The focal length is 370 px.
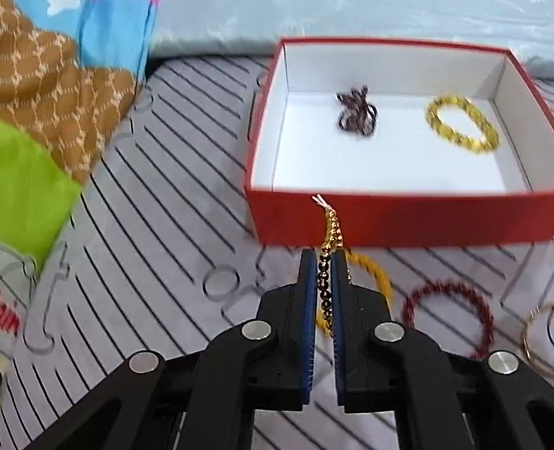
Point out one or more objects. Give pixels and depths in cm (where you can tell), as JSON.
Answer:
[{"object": "red bead bracelet", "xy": [448, 313]}, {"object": "open red box", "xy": [412, 218], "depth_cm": 21.2}, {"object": "gold bead chain", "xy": [332, 230]}, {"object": "yellow bead bracelet", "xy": [463, 126]}]

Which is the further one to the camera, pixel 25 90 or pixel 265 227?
pixel 25 90

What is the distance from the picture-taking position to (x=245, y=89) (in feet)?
1.189

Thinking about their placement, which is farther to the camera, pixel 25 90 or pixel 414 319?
pixel 25 90

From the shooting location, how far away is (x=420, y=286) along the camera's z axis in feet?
0.747

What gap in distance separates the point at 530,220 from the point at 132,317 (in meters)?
0.280

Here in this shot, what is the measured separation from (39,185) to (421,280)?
33.7 cm

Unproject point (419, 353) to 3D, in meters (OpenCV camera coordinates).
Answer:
(0.029, 0.029, 0.072)

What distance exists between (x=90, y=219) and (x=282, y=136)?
0.186 m

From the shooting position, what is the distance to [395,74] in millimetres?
318

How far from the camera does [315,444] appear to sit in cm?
18.8

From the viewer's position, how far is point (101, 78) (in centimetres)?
37.7

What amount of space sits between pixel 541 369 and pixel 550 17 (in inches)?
19.71

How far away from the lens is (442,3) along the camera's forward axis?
1.266 ft

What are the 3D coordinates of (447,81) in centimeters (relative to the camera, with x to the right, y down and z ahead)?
(16.7, -13.8, 31.3)

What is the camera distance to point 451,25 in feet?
1.151

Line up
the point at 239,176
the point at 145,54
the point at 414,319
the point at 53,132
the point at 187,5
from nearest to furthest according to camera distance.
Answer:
the point at 414,319
the point at 239,176
the point at 53,132
the point at 145,54
the point at 187,5

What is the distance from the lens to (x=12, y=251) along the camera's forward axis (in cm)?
23.8
